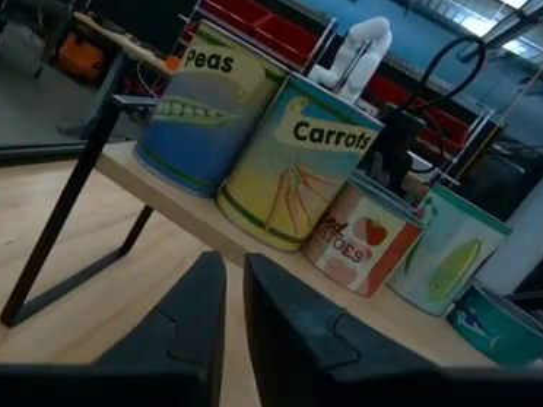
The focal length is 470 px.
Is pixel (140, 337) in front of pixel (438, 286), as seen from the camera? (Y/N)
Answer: Y.
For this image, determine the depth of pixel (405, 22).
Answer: From the lens, pixel (405, 22) is about 4053 mm away.
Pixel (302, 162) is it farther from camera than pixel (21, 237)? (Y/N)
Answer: N.
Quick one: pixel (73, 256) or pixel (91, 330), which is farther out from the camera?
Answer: Between pixel (91, 330) and pixel (73, 256), the greater distance from the camera belongs to pixel (73, 256).
